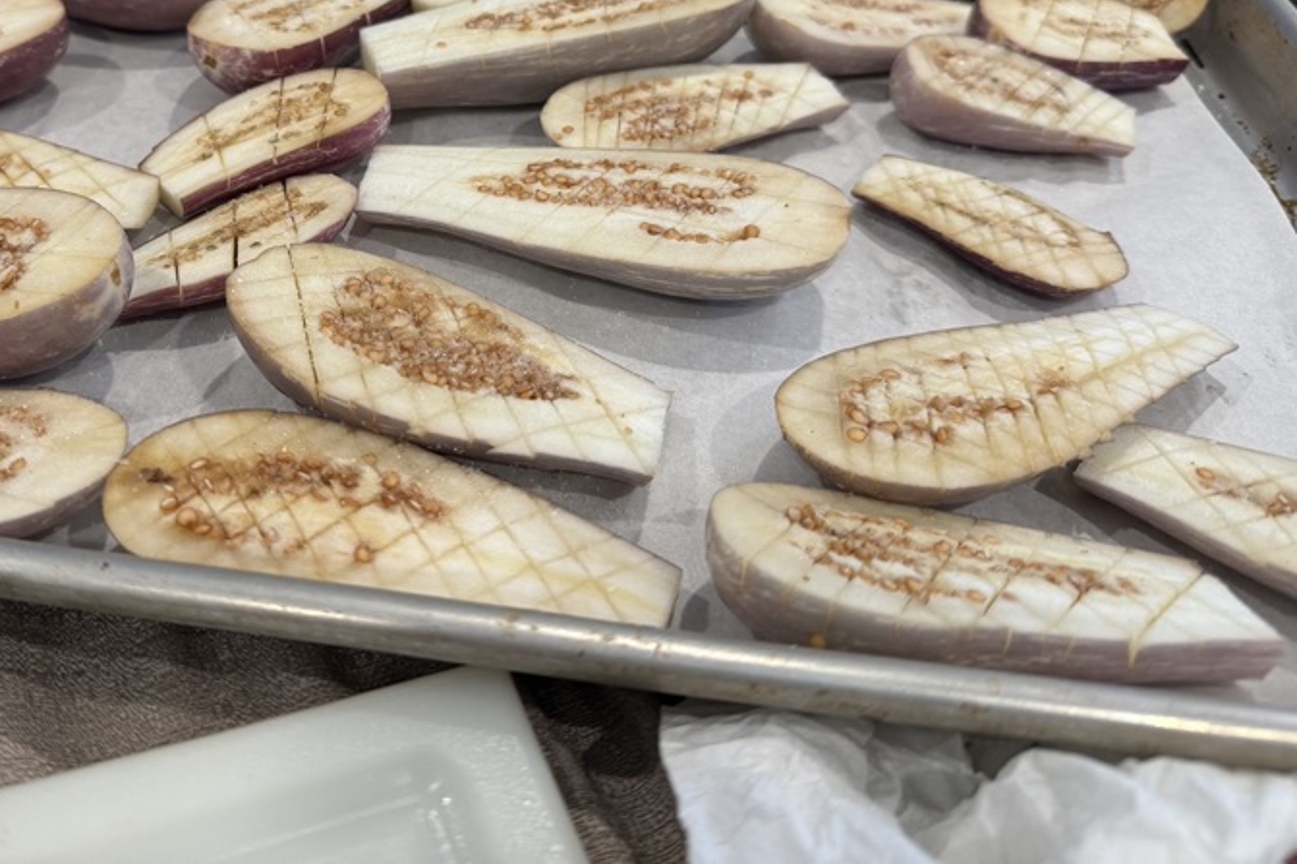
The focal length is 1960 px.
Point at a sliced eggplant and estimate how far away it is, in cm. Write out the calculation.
Position in the image: (370, 518)
Edges: (118, 468), (679, 580)
Size in pixels = √((679 - 118)² + (580 - 468)²) = 572 px
True size ≈ 13.8 cm
Distance = focal length × true size / size in pixels = 1960 × 13.8 / 572 = 47.3 cm
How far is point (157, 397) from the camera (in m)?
0.53
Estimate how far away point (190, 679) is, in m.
0.47
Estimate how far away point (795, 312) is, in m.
0.56
